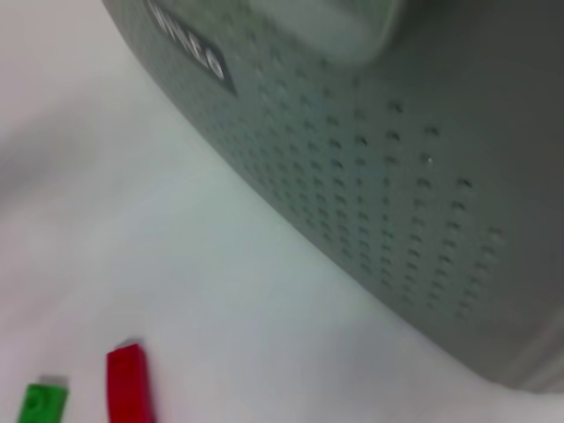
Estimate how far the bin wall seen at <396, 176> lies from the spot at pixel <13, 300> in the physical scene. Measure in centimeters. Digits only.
22
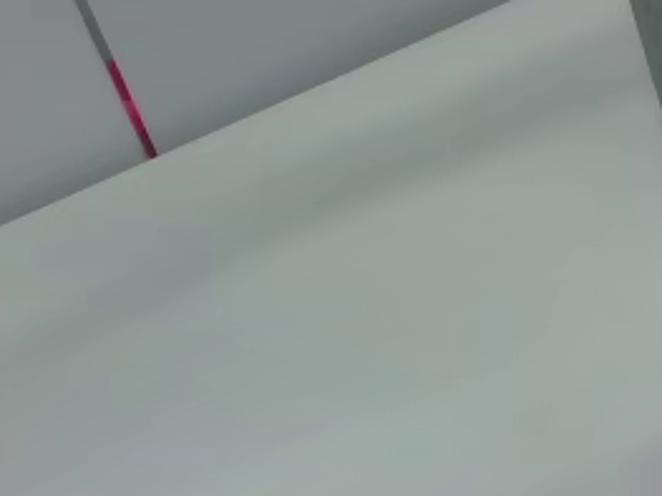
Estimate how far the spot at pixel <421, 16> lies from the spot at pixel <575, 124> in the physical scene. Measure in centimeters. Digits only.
19
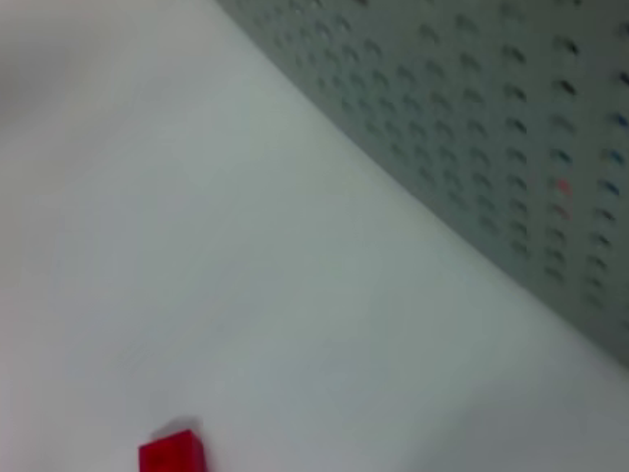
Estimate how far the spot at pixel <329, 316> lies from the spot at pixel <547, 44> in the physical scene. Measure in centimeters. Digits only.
13
